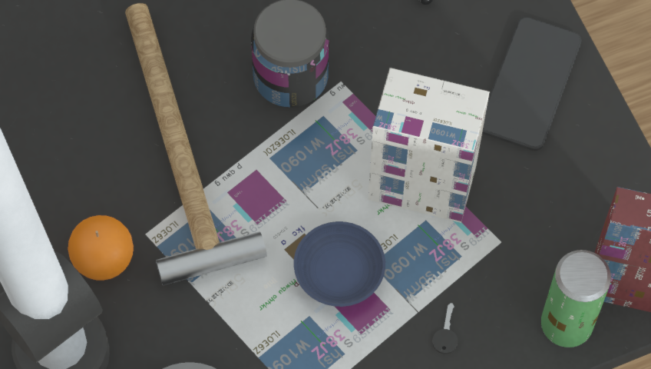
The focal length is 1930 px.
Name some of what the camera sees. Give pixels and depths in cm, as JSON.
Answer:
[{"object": "hammer", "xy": [184, 169], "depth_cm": 199.4}, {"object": "bowl", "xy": [339, 264], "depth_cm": 197.4}]

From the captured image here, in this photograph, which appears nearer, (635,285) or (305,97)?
(635,285)

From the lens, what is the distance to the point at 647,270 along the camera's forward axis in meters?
1.870

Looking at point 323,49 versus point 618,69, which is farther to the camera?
point 618,69

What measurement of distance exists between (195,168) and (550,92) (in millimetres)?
388

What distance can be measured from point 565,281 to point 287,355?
298 mm

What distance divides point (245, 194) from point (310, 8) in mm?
204

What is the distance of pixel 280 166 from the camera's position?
202.4 centimetres

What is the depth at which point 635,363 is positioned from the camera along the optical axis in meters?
2.625

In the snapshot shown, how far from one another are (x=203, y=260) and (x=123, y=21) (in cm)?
30.8

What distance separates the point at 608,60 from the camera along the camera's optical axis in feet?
9.255

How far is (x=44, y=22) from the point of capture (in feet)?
6.875

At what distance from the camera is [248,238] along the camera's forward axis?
1.962m

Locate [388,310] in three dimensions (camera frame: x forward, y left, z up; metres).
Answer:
(1.957, -0.064, -0.127)

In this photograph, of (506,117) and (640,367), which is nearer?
(506,117)

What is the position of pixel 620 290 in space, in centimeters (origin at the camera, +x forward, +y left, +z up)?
(192.6, -29.5, -10.5)

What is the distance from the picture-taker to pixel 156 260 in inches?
77.02

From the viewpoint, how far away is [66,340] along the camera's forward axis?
1.833 m
